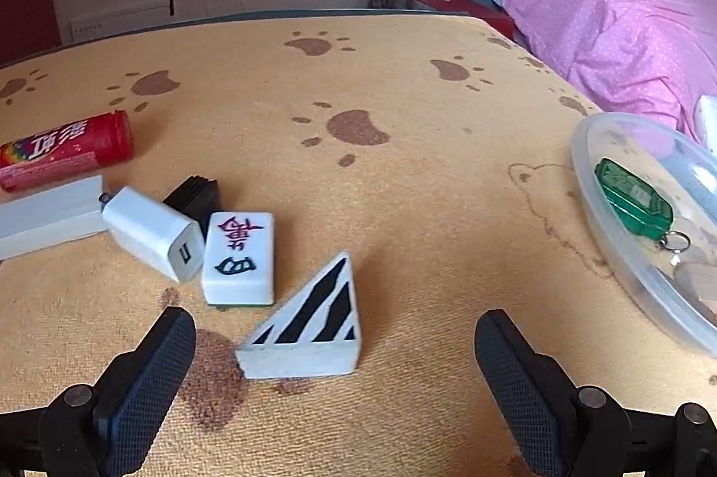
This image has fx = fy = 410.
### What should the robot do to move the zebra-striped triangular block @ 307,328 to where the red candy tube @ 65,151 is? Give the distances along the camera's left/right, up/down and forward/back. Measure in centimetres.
left by 14.6, up by 7.1 and forward by 6.6

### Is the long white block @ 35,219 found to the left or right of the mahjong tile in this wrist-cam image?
left

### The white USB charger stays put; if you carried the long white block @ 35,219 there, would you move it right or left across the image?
right

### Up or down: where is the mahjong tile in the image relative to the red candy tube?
down

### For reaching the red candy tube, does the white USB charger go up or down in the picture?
up

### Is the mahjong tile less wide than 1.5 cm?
nope

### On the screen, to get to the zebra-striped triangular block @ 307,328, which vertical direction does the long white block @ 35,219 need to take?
down

